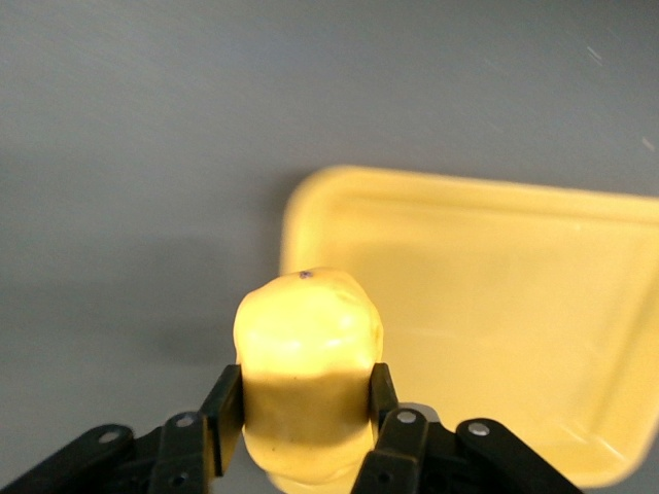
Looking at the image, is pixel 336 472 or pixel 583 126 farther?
pixel 583 126

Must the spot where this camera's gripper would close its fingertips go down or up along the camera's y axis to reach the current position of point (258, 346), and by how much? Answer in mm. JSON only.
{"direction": "up", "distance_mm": 28}

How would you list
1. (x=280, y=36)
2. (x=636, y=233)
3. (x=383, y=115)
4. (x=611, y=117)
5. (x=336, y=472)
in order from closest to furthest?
(x=336, y=472)
(x=280, y=36)
(x=383, y=115)
(x=611, y=117)
(x=636, y=233)

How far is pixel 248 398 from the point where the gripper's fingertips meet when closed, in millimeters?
26

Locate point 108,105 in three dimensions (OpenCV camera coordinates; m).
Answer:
(-0.128, -0.084, 0.227)

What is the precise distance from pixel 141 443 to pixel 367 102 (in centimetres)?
21.1

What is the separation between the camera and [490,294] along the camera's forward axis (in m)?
0.30

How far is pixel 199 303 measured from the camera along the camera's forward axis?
0.906ft

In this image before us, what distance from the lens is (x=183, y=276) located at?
0.878ft

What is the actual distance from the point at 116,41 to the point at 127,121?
4.2 cm

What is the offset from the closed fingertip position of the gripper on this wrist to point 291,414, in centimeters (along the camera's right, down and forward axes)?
(-0.5, -0.2, -1.7)

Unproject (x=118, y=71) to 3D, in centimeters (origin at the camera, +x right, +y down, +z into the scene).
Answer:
(-12.0, -10.1, 22.2)

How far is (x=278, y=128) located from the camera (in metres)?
0.24

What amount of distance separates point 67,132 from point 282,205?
0.13 meters

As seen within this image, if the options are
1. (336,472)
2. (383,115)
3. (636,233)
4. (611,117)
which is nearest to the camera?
(336,472)

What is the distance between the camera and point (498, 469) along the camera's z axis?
0.302 ft

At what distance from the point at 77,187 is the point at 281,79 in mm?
139

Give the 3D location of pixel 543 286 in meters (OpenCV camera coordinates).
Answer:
(0.162, 0.027, 0.306)

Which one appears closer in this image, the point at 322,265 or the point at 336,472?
the point at 336,472

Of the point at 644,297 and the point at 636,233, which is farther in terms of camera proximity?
the point at 644,297

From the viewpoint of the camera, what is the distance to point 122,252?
0.842 feet

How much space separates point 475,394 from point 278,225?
21.9 centimetres

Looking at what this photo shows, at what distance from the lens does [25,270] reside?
9.92 inches

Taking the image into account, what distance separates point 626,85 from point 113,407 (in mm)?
426

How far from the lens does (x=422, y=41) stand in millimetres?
238

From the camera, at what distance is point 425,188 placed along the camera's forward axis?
0.807 ft

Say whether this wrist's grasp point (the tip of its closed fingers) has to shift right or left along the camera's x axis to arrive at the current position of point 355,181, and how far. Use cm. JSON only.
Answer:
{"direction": "right", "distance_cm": 2.4}
